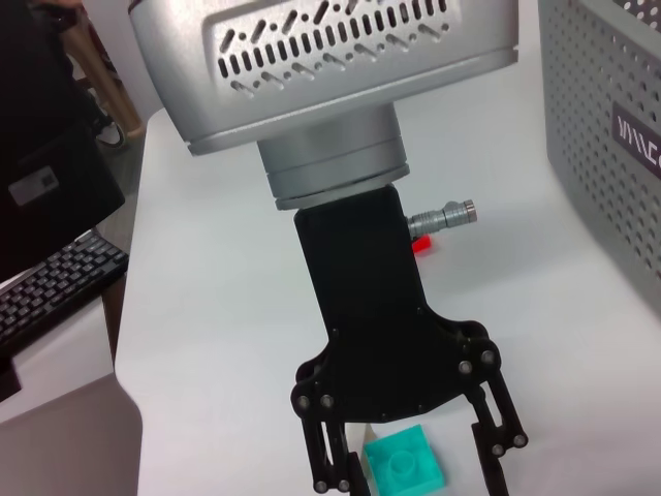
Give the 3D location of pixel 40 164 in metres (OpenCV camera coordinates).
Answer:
(-0.330, -0.098, 0.703)

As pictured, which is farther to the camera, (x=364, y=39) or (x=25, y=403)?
(x=25, y=403)

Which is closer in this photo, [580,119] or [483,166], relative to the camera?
[580,119]

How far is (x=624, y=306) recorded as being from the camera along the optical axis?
35.5 cm

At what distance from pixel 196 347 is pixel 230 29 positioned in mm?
292

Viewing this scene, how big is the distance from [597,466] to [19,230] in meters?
0.658

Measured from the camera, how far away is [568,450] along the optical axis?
0.302 m

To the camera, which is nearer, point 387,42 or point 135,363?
point 387,42

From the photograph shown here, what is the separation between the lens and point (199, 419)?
0.374m

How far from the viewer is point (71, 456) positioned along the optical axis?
670mm

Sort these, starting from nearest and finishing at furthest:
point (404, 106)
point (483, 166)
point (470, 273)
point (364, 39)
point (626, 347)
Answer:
point (364, 39) → point (626, 347) → point (470, 273) → point (483, 166) → point (404, 106)

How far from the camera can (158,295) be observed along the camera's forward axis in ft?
1.547

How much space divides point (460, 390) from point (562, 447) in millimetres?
112

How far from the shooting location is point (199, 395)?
15.26 inches

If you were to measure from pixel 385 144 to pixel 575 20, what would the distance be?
0.587 ft

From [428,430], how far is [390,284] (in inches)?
5.64

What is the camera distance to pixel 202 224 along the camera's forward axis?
20.61 inches

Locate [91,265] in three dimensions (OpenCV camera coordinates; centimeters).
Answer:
(-33.3, 1.7, 85.5)

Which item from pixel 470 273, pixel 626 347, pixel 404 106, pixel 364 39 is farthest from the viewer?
pixel 404 106

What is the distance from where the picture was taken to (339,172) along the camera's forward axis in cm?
19.4

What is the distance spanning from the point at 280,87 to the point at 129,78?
0.643m

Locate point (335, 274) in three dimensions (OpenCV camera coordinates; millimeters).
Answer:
(-1, 8, 214)

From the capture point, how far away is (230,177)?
567mm
